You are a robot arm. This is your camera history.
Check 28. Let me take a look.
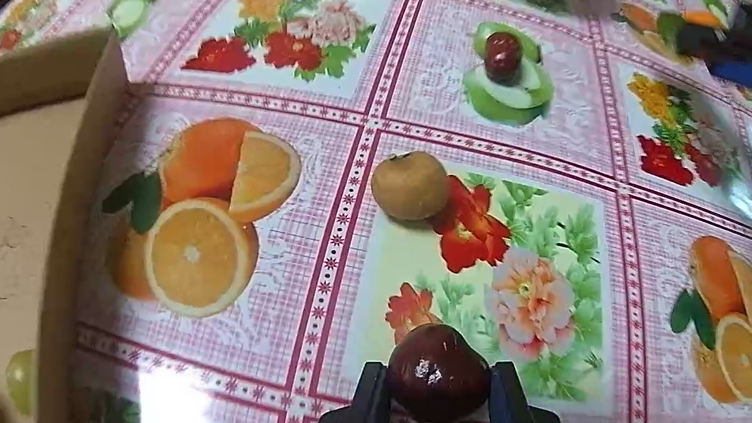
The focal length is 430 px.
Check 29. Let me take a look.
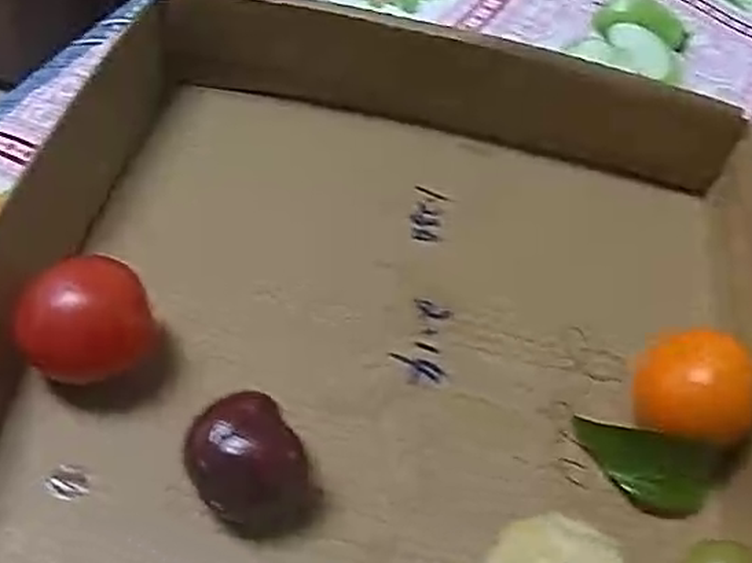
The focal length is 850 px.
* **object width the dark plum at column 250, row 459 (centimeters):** 2.6
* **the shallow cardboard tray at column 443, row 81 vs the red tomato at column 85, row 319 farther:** shallow cardboard tray
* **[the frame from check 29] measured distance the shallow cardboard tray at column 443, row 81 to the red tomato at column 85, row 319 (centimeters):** 14.4
